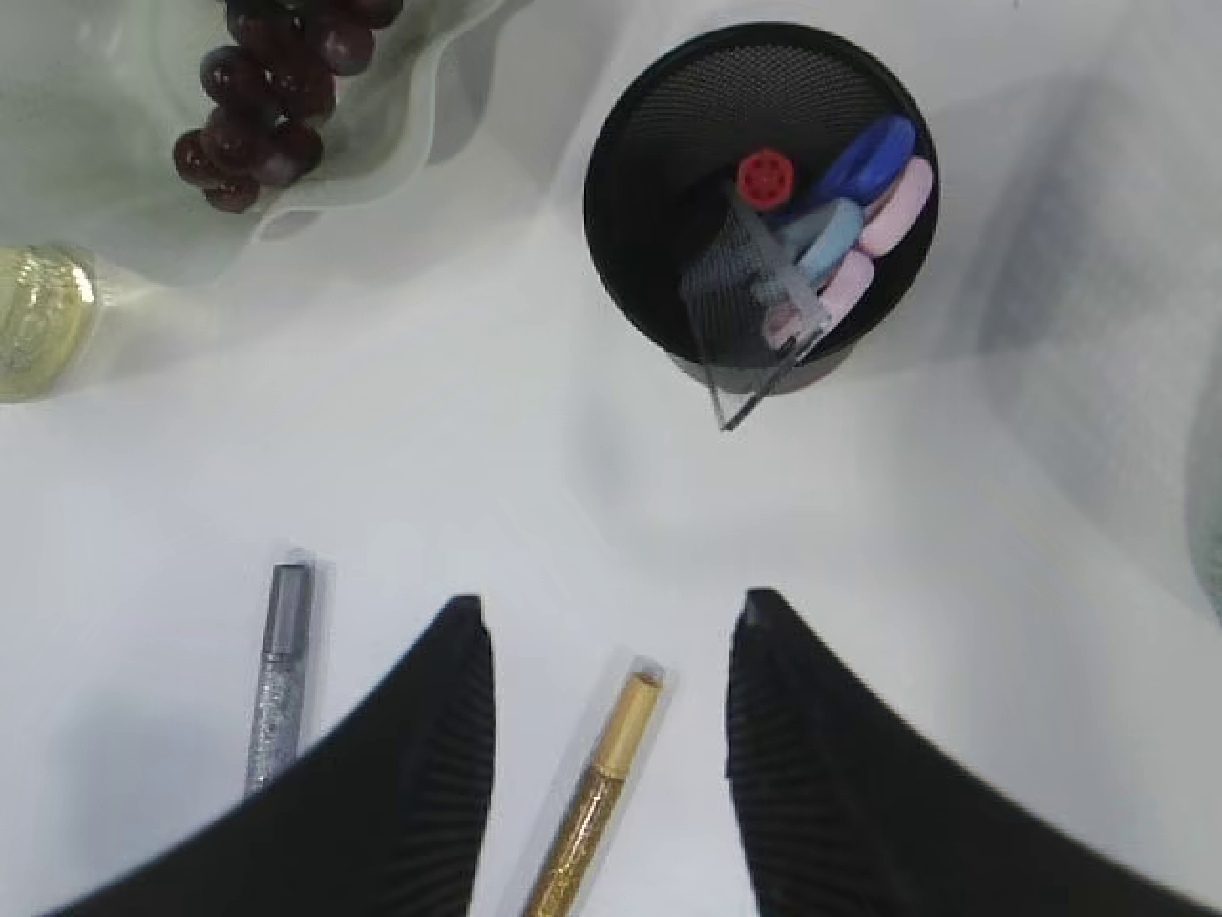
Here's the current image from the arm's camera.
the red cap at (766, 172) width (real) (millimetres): 12
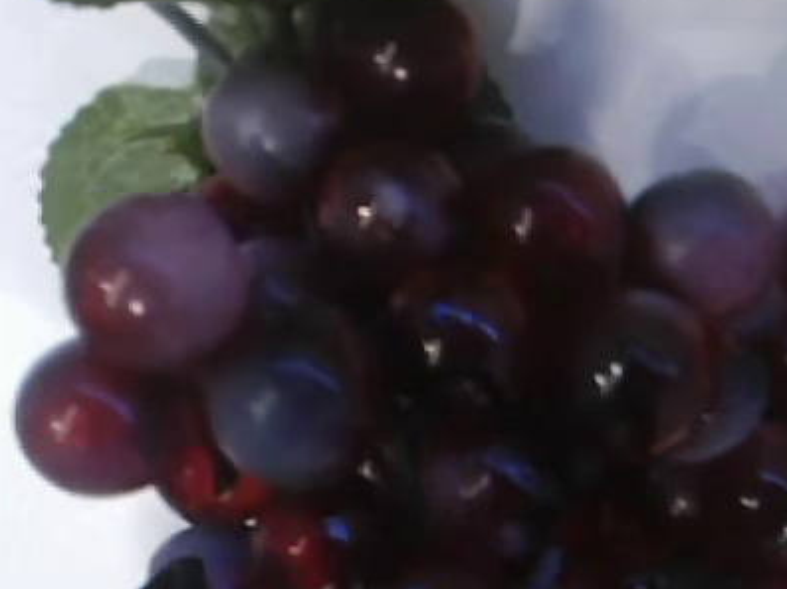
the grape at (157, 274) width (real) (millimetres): 18
